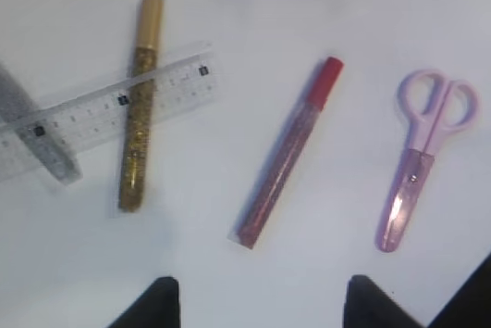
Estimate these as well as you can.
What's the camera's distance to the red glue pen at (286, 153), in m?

0.283

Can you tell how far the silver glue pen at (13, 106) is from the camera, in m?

0.268

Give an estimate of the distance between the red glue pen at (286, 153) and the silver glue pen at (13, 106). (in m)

0.163

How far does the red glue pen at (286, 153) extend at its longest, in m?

0.130

